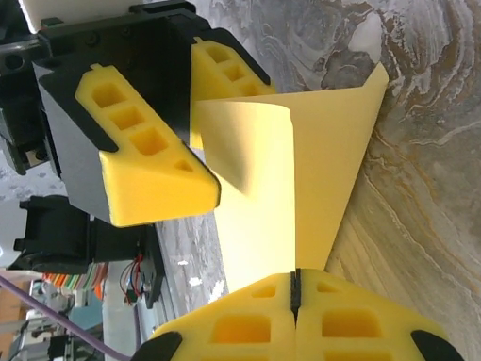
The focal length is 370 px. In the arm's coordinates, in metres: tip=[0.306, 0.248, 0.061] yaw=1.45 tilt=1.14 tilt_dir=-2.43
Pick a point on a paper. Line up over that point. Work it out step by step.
Paper: pixel (285, 153)
Where the gripper would land: (426, 274)
Error right in the image: about -0.008 m
Error up in the image: about 0.037 m
Image right, in the arm's axes = (cos(yaw), sin(yaw)) = (cos(1.45), sin(1.45)) = (0.121, 0.993)
Image up, in the arm's axes = (-sin(yaw), cos(yaw)) = (-0.993, 0.121)
Move = error right * image right + error up * image up = -0.008 * (0.121, 0.993) + 0.037 * (-0.993, 0.121) = (-0.038, -0.003) m
Goal = tip + move = (0.306, 0.248) + (-0.038, -0.003) = (0.268, 0.245) m
Length of the move = sqrt((-0.038)^2 + (-0.003)^2) = 0.038 m
Lined up already (within 0.02 m)? 0.038 >= 0.02, so no
